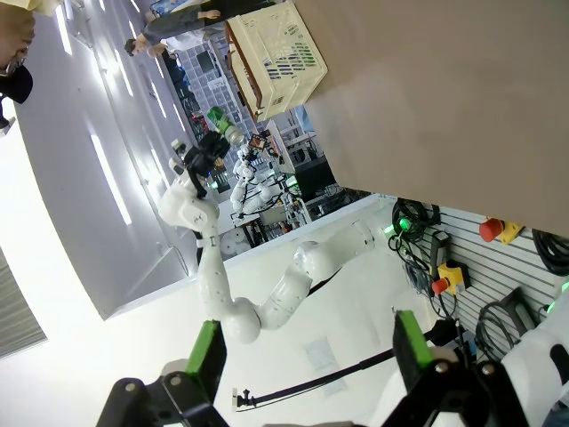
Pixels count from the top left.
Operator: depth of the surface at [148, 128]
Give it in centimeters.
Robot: Looks like 482.9 cm.
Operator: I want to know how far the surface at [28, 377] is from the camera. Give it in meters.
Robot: Its depth is about 1.987 m.
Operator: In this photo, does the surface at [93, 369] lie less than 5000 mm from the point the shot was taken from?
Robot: yep
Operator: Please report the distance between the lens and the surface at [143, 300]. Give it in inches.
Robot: Roughly 84.6 in.
